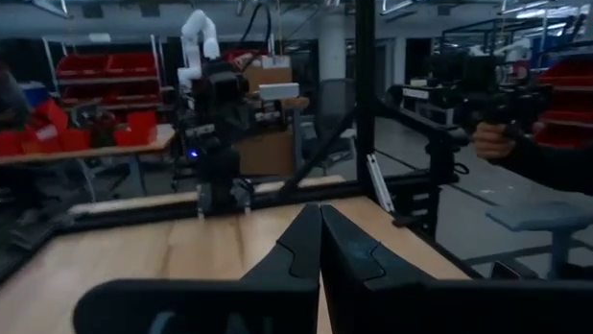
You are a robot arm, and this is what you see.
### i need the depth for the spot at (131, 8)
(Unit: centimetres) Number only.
425.9

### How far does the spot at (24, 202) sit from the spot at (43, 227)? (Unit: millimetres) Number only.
2696

